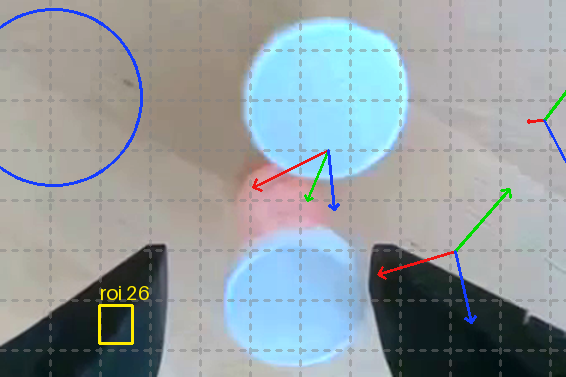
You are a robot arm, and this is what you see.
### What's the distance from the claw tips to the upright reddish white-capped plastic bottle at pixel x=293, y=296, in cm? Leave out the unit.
1.5

